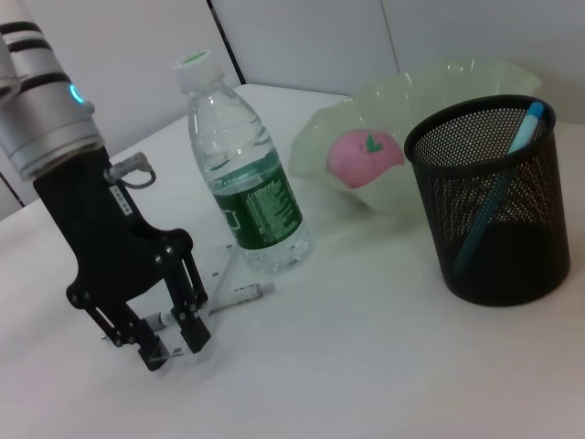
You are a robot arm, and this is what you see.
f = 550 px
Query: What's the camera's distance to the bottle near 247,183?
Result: 16.1 inches
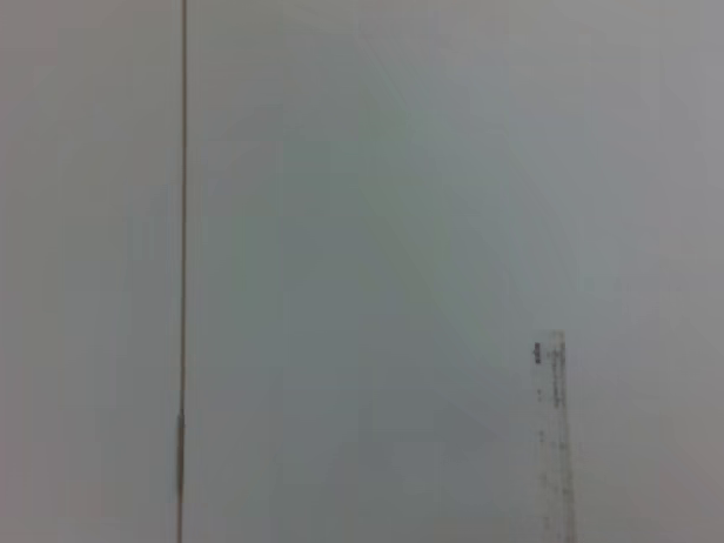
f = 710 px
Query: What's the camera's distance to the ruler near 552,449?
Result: 13.9 inches
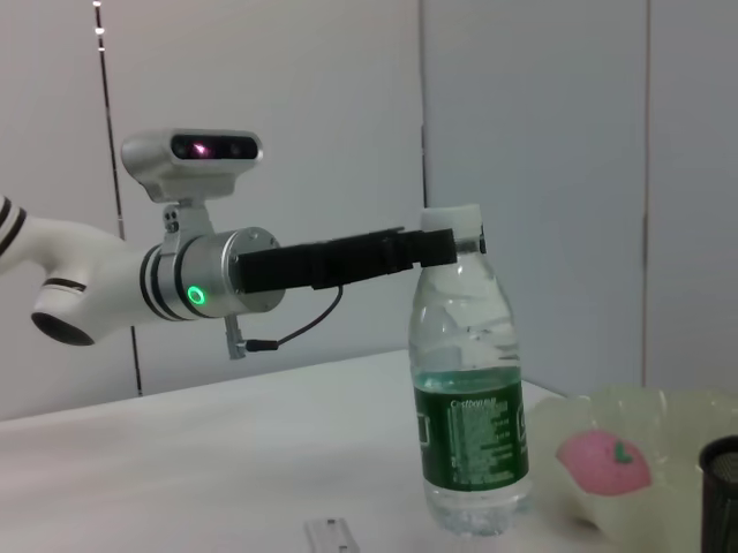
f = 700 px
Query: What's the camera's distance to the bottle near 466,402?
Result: 15.4 inches
